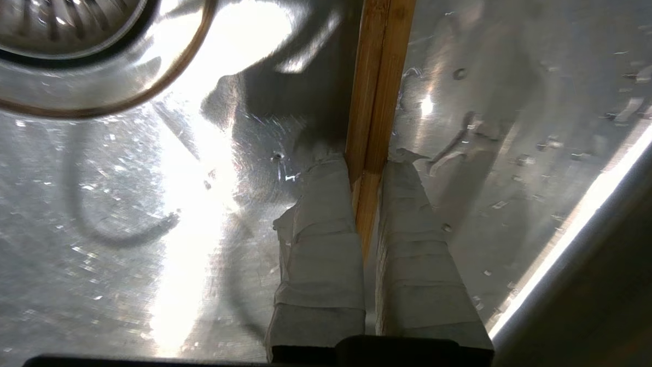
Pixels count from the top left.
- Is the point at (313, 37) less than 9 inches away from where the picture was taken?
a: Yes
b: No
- a
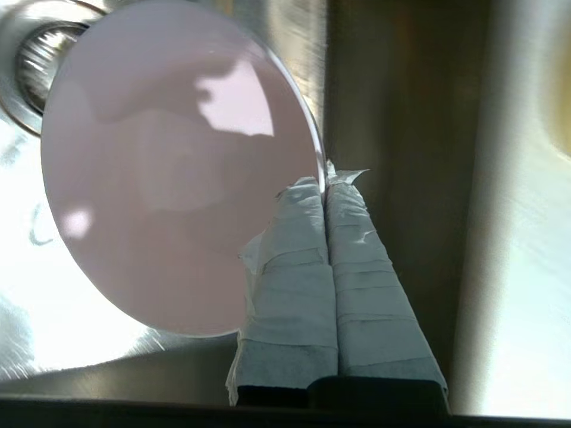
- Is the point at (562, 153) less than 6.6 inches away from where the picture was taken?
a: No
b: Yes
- a
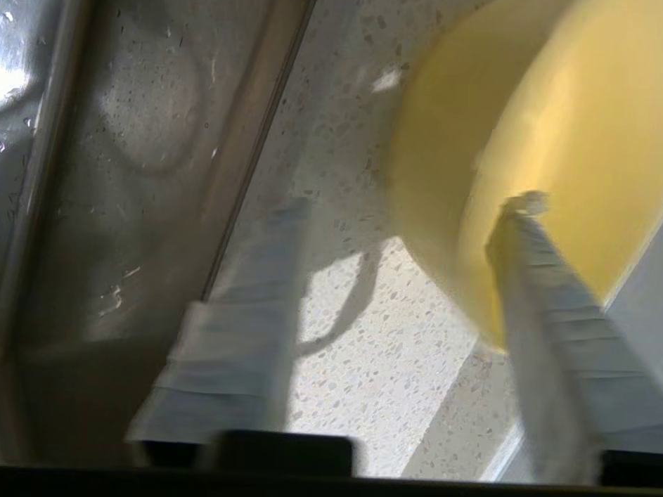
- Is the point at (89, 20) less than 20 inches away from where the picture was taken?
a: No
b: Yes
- b
